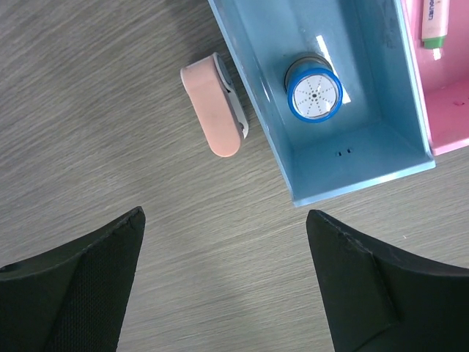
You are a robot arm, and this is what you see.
The pink clip near column 214, row 110 has a depth from the camera of 18 cm.
The pink tray near column 447, row 110 has a depth from the camera of 17 cm.
The green-capped marker near column 434, row 22 has a depth from the camera of 17 cm.
